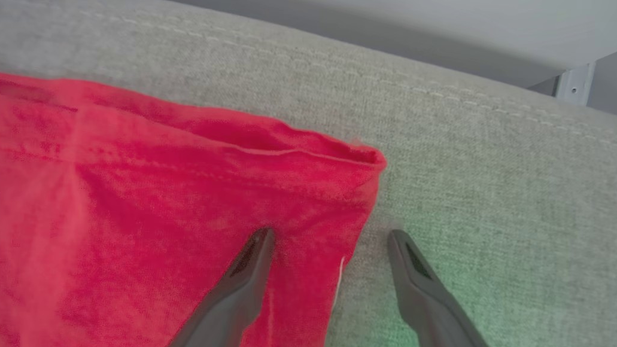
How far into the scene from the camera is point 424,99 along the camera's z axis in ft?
0.405

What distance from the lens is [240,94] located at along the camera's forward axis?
121mm

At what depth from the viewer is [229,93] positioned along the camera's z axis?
12.1 cm

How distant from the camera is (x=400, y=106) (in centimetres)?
12.4
